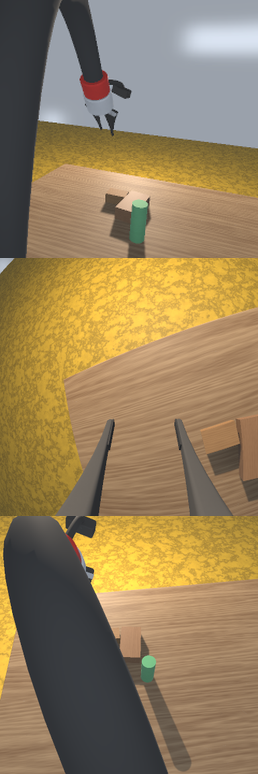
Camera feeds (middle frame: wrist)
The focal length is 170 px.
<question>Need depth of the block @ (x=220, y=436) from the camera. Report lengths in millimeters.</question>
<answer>approximately 232 millimeters</answer>
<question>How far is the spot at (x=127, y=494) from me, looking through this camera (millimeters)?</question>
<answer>approximately 301 millimeters</answer>
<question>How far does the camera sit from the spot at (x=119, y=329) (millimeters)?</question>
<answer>approximately 1186 millimeters</answer>
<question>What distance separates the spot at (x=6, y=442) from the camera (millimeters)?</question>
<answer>approximately 1600 millimeters</answer>
